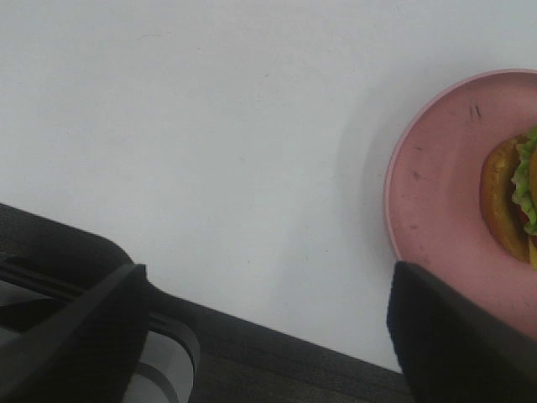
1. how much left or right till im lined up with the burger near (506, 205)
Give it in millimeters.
Right: 174 millimeters.
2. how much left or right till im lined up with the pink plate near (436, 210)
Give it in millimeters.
Right: 128 millimeters.
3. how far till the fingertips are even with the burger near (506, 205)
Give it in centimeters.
17.2 centimeters.
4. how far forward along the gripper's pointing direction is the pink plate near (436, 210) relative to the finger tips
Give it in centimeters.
18.0 centimeters.
